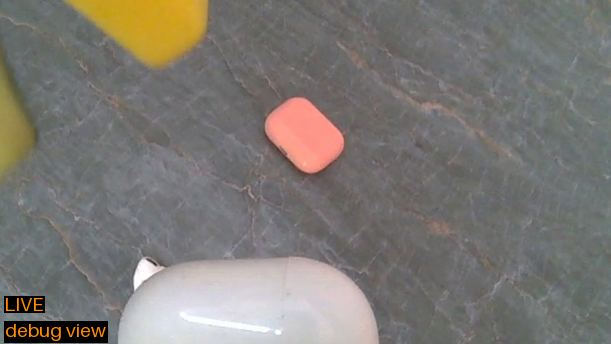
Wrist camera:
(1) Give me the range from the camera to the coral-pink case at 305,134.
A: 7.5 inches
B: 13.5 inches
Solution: B
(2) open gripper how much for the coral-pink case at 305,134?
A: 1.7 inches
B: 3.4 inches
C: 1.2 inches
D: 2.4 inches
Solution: D
